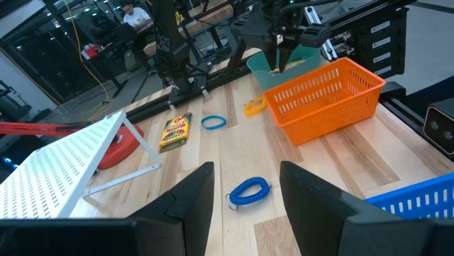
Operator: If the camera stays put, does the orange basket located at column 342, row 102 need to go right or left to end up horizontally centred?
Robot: Left.
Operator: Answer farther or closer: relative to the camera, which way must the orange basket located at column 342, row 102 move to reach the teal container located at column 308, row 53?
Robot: Farther.
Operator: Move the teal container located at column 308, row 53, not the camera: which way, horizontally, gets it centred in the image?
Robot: Left.
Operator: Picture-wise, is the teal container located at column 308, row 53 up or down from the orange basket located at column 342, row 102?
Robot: Up.
